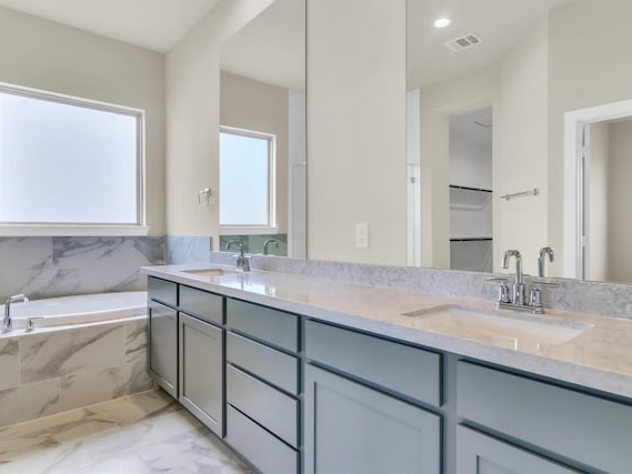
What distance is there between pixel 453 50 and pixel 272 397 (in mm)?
1560

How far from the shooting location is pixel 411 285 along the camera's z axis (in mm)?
1650

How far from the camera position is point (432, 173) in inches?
64.9

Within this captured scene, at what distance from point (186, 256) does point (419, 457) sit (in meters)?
2.82

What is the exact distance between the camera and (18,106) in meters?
3.16

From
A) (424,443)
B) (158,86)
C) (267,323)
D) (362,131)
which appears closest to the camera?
(424,443)

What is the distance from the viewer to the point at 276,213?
244 centimetres

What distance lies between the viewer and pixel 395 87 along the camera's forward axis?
172cm

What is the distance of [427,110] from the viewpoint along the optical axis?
5.41 ft

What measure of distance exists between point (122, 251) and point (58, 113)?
4.20ft

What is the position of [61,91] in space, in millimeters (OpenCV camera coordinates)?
(-2113, -1210, 3275)

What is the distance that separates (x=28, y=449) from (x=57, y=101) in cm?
269

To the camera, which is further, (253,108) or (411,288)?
(253,108)

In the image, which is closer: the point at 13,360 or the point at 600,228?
the point at 600,228

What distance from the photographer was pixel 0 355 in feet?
7.24

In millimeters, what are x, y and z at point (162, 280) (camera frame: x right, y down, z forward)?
(-969, 274, 2481)

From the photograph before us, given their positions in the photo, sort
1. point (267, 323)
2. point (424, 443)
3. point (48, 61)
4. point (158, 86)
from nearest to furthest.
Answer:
1. point (424, 443)
2. point (267, 323)
3. point (48, 61)
4. point (158, 86)

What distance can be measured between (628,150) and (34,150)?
12.8 feet

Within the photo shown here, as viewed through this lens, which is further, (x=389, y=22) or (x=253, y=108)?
(x=253, y=108)

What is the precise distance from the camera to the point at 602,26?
1.13 m

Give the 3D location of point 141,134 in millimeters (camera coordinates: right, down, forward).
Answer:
(-1673, -982, 3768)

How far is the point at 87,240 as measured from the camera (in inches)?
135

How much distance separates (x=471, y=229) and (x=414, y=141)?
1.51 ft
